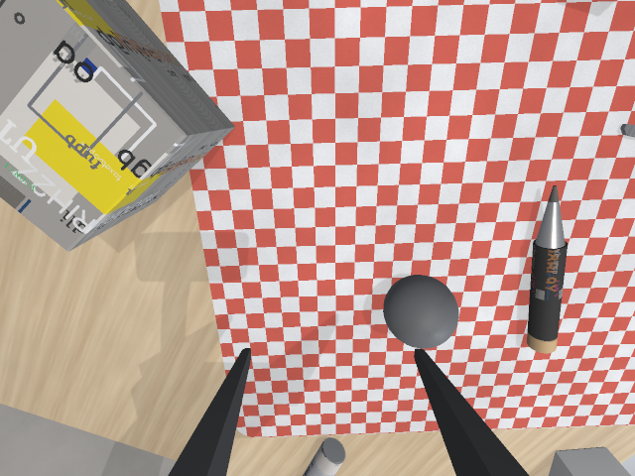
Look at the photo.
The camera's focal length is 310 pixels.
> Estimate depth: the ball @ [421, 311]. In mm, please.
It's 165 mm away.
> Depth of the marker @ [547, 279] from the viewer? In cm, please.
Approximately 18.6 cm.
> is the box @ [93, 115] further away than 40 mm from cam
Yep
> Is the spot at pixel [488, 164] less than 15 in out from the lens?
Yep
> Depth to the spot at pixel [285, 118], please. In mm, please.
Roughly 163 mm from the viewpoint.
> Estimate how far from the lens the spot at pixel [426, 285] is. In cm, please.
Around 17.2 cm.
